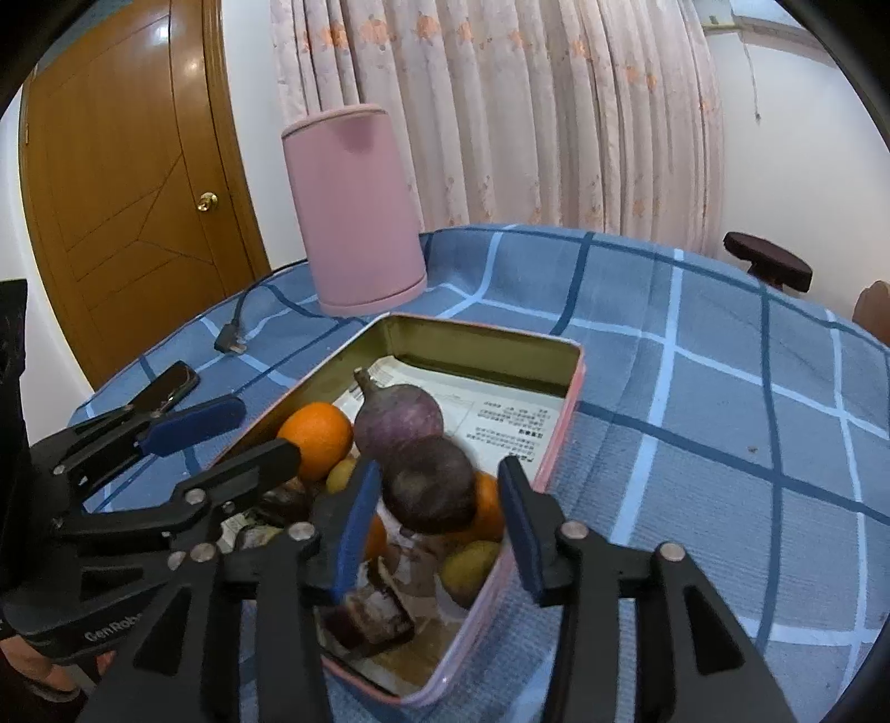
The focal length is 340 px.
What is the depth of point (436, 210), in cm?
97.6
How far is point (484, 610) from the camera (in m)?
0.088
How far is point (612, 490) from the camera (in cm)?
15.7
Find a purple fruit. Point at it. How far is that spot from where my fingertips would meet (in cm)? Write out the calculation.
Where the fingertips would meet: at (437, 475), depth ≈ 12.9 cm
Purple fruit: at (396, 415), depth ≈ 16.4 cm
Forward = object depth - fingertip depth = 16.4 - 12.9 = 3.5 cm
Right of the fingertips ≈ -1.9 cm
Down from the fingertips ≈ -2.0 cm
Straight-line distance = sqrt(forward^2 + right^2 + down^2) = sqrt(3.5^2 + (-1.9)^2 + (-2.0)^2) = 4.5 cm
